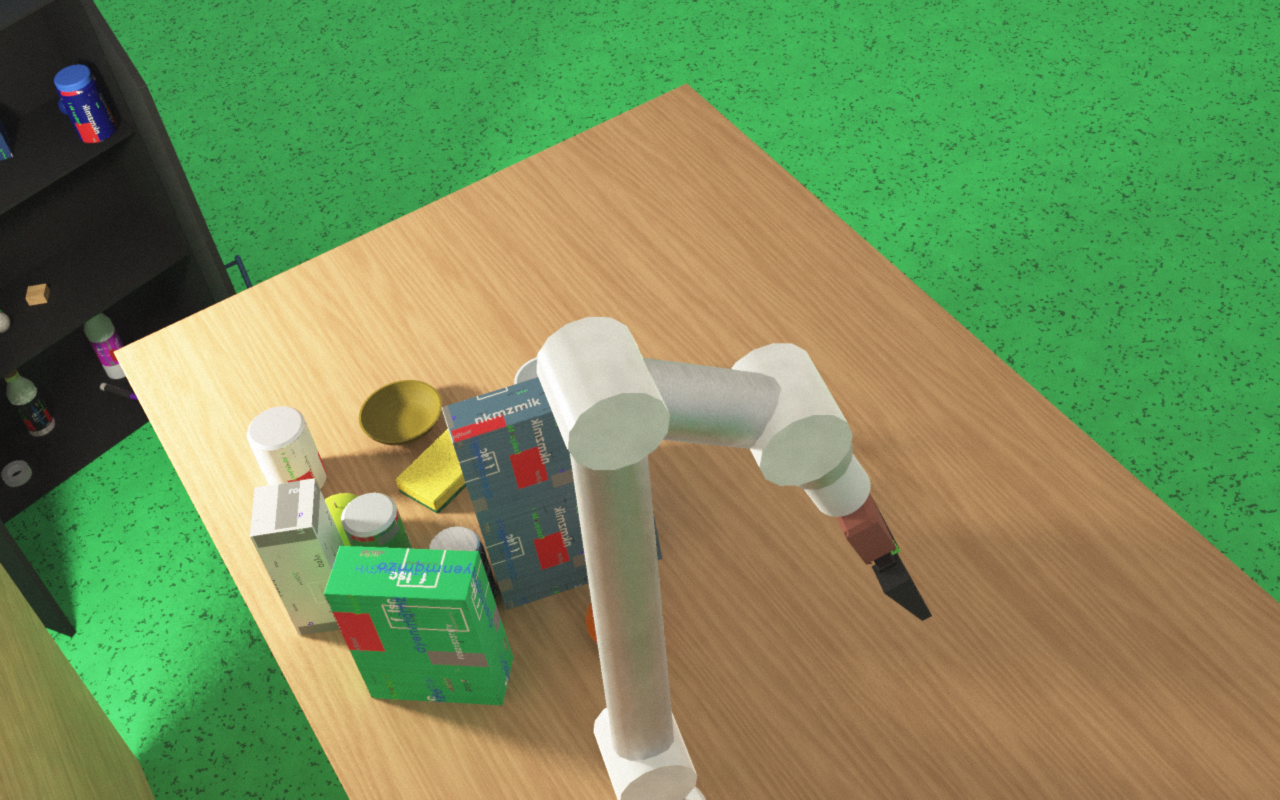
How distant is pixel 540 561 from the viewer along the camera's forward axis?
1.85m

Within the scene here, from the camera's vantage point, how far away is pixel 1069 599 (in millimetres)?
1805

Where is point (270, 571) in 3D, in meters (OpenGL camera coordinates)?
(-0.420, -0.195, -1.813)

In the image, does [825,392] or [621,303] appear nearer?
[825,392]

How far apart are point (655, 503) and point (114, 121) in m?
1.65

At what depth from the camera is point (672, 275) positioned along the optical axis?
225.3 cm

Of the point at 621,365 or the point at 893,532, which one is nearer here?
the point at 621,365

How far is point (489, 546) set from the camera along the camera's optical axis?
1.80 metres

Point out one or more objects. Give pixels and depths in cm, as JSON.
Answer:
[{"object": "box", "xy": [297, 549], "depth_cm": 178.9}, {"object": "sponge", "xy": [433, 476], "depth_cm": 201.9}]

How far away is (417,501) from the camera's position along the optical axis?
79.64 inches

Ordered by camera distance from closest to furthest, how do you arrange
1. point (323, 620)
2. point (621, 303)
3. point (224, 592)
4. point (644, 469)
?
point (644, 469), point (323, 620), point (621, 303), point (224, 592)

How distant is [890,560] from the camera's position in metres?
1.38

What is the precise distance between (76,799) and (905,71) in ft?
8.93

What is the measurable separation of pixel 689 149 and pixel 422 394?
0.61m

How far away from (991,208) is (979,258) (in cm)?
16.7

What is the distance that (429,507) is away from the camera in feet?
6.60

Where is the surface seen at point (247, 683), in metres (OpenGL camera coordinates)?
(-0.726, -0.525, -2.953)

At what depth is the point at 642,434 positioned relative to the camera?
117.0 centimetres
